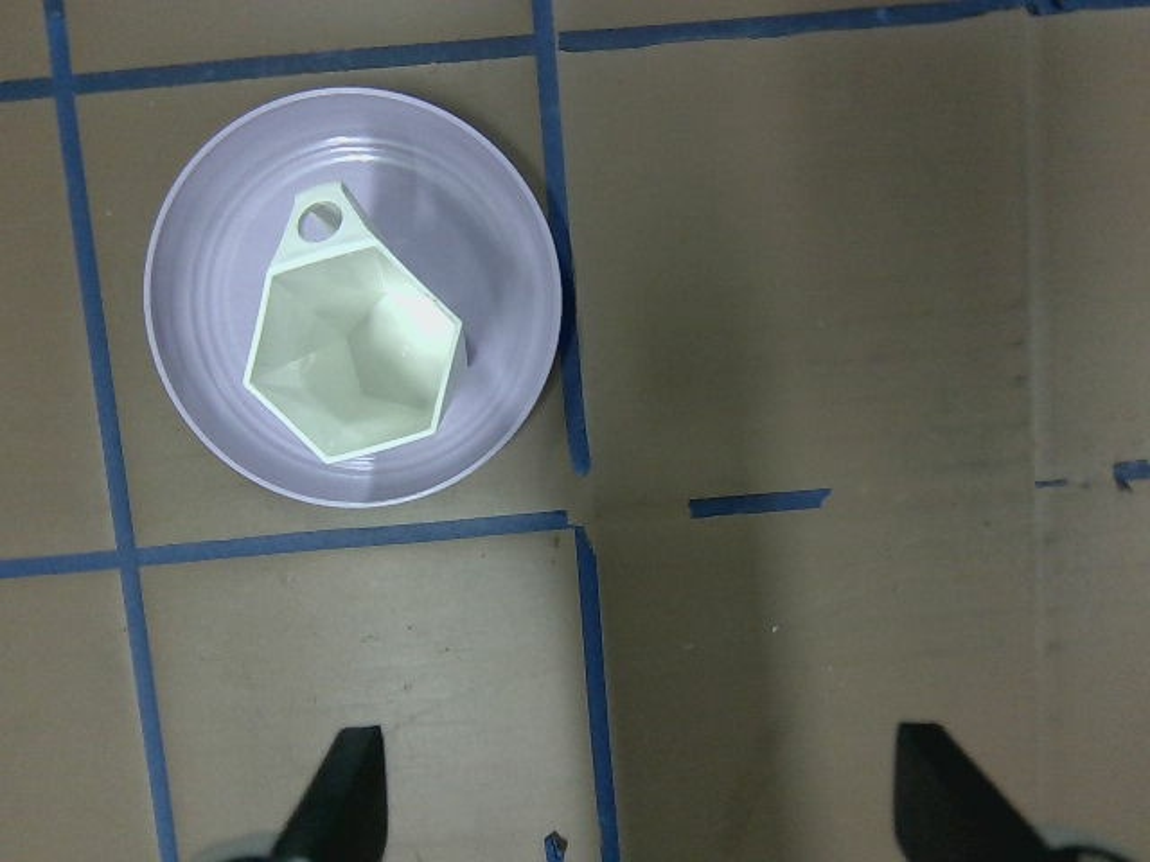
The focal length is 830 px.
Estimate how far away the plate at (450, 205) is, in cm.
40.0
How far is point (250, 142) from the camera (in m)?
0.40
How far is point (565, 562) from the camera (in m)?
0.44
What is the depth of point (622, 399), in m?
0.43
